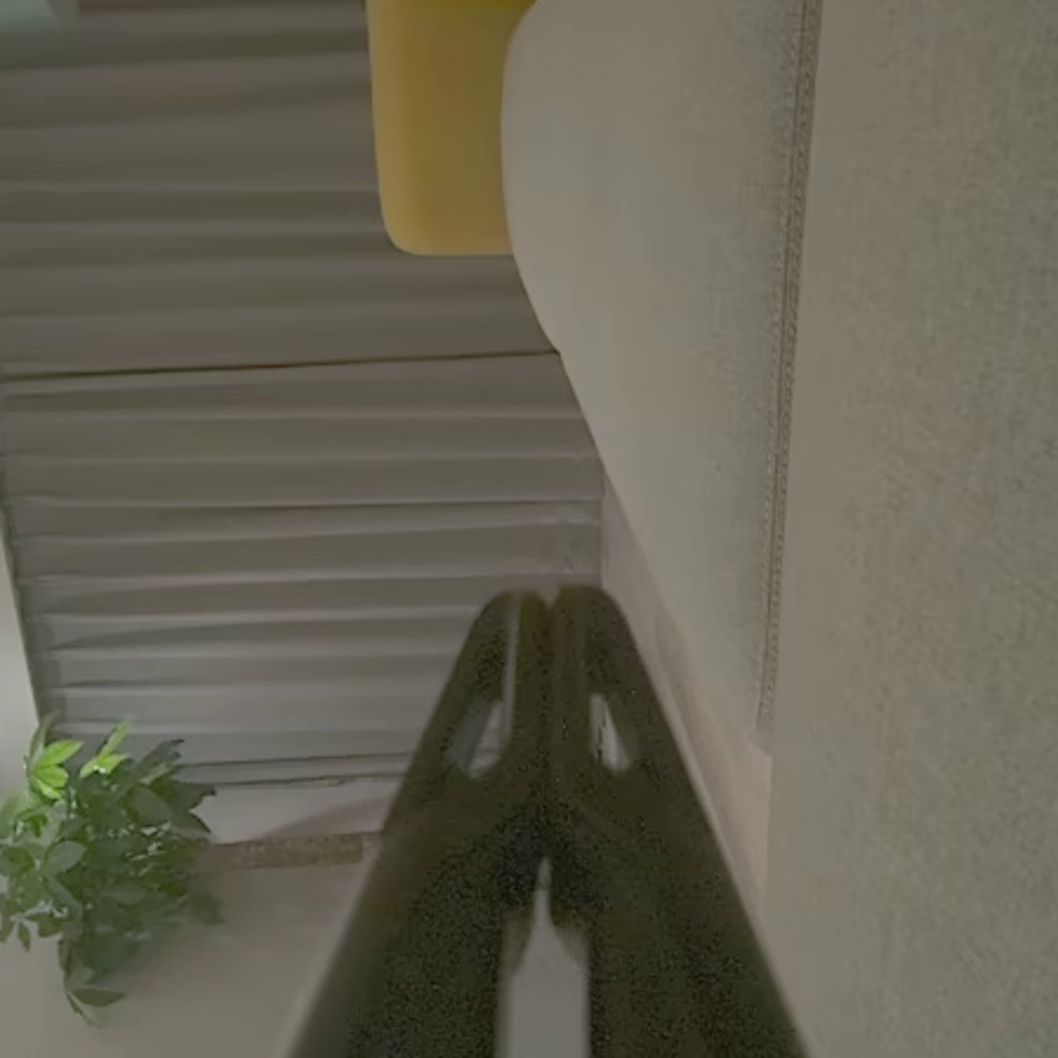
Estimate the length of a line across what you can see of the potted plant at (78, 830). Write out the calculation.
Actual span ≈ 69.4 cm
Edge pixels: (24, 767), (169, 935)
Span in the image = sqrt((169 - 24)^2 + (935 - 767)^2) = 222 px
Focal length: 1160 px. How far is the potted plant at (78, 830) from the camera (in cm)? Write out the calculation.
Depth = focal length * actual span / span in the image = 1160 * 69.4 / 222 = 362.6 cm
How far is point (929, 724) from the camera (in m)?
0.269
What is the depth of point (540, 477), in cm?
405.8
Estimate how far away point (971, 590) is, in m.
0.245
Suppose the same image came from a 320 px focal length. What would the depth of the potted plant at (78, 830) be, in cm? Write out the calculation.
Depth = focal length * actual span / span in the image = 320 * 69.4 / 222 = 100.0 cm
